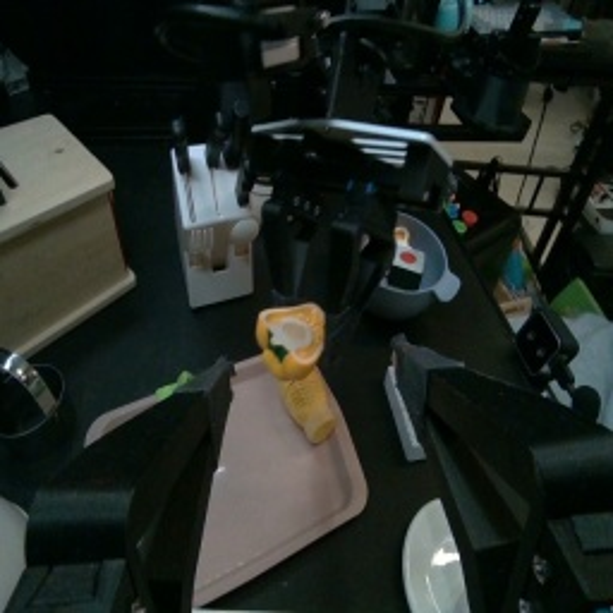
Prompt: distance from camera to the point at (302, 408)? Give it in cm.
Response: 33.9 cm

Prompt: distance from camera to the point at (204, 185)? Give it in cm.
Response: 37.2 cm

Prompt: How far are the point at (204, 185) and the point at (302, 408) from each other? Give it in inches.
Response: 7.5 in

